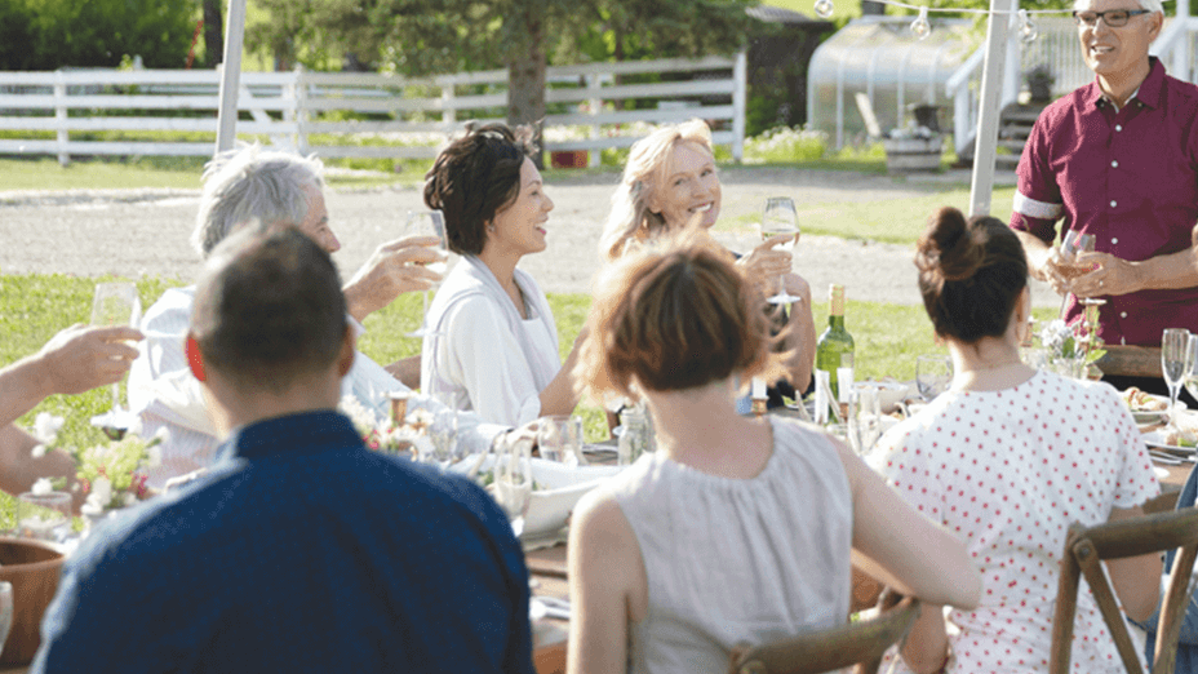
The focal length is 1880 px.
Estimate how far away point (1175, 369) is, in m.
4.160
